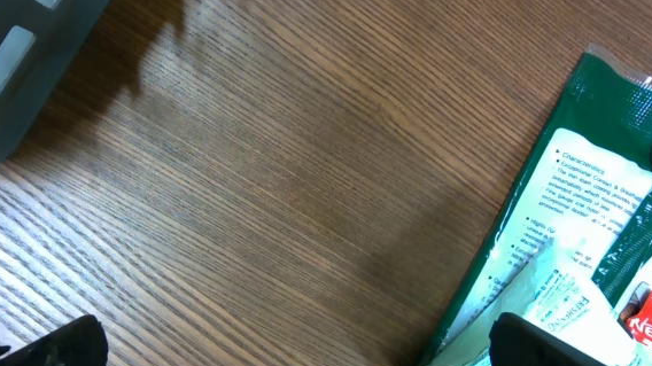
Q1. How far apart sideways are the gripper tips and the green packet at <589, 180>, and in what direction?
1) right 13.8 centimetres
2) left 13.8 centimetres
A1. 1

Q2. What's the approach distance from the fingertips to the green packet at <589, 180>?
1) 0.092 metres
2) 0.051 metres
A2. 1

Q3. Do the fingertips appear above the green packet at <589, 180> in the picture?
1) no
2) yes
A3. 1

